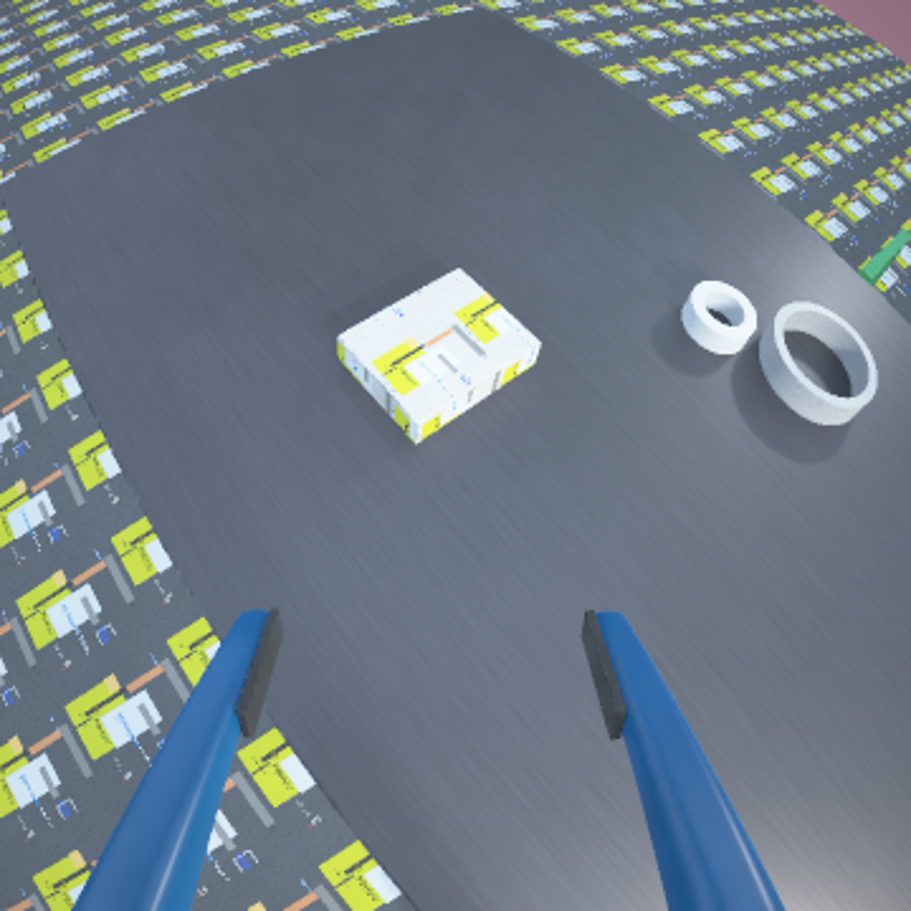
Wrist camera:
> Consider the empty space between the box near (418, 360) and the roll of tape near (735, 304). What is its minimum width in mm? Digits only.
120
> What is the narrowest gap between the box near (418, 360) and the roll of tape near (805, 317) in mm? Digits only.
169
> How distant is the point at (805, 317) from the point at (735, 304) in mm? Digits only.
63
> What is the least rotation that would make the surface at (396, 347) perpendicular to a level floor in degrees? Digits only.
90
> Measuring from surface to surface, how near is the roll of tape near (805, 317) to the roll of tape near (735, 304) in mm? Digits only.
11
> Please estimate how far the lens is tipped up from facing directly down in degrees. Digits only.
28
